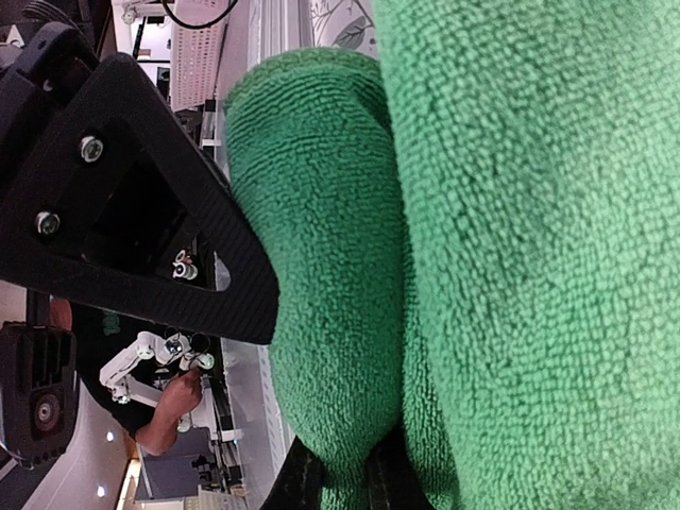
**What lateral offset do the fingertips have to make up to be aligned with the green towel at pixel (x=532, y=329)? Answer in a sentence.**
Centering the tool tip on the green towel at pixel (x=532, y=329) calls for a sideways translation of 3.3 centimetres right.

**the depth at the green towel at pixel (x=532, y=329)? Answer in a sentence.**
By my estimate, the green towel at pixel (x=532, y=329) is 5.7 centimetres from the camera.

